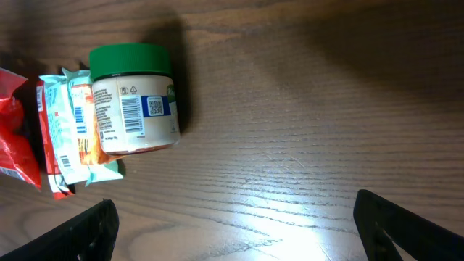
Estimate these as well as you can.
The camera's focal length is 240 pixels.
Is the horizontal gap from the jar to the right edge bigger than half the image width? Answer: yes
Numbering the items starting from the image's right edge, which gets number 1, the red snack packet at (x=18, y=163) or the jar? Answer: the jar
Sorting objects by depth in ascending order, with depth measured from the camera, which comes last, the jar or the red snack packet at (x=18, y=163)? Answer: the red snack packet
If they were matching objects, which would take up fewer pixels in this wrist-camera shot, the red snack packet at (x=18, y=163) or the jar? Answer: the red snack packet
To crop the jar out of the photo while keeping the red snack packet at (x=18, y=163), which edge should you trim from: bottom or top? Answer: top
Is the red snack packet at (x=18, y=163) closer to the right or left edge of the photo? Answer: left
